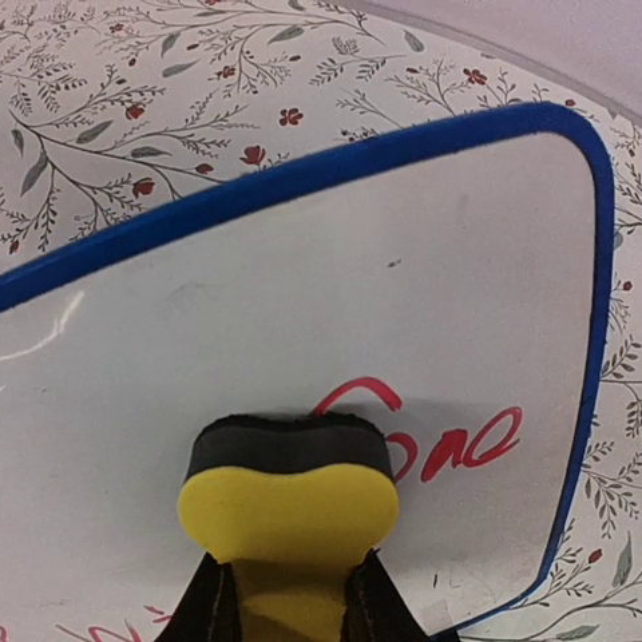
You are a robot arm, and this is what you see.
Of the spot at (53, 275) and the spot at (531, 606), the spot at (531, 606) is lower.
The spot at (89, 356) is 0.161 m above the bed.
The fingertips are 0.127 m off the bed.
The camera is 0.231 m above the bed.
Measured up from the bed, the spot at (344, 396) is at 0.143 m.
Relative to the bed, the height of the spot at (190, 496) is 0.155 m.
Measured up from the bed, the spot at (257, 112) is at 0.000 m.
